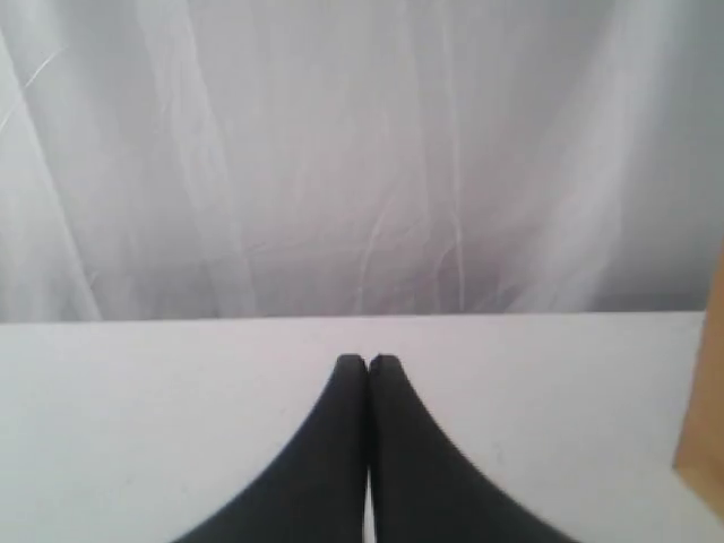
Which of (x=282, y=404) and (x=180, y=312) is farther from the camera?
(x=180, y=312)

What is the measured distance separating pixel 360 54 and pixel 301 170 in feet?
0.56

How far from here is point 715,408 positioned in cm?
40.8

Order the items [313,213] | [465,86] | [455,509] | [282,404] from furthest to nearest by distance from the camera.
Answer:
[313,213]
[465,86]
[282,404]
[455,509]

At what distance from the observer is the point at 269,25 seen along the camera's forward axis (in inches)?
27.12

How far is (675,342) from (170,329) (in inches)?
25.06

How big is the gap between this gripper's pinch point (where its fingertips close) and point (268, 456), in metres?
0.45

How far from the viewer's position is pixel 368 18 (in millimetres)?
673

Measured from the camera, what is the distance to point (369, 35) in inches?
26.82

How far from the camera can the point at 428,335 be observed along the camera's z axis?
70.3cm

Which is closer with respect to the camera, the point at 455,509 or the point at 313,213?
the point at 455,509

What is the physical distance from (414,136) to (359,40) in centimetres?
13.7

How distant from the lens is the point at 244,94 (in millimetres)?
726

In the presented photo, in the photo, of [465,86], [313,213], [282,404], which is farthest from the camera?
[313,213]

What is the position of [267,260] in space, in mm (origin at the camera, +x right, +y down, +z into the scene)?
(-137, 21, 823)

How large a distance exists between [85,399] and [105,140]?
350 mm

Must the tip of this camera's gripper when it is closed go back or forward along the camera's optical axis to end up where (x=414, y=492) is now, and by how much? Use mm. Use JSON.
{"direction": "back", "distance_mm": 51}

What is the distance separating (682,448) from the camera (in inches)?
17.81

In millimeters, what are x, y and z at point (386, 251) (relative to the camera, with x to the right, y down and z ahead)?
(37, 8, 800)

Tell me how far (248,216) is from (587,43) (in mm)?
490

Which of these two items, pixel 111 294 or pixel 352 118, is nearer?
pixel 352 118

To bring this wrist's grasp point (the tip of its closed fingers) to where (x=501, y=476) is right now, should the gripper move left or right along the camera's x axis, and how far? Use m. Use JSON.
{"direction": "right", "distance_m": 0.119}

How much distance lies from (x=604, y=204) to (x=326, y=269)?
0.39 meters

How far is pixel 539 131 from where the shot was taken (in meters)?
0.71

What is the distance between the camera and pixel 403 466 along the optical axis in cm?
7.5

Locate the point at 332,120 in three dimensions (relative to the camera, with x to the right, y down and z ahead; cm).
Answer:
(-3.7, -16.5, 73.0)

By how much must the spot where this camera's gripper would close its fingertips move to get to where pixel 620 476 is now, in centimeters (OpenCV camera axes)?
(21.6, 16.1, 35.2)
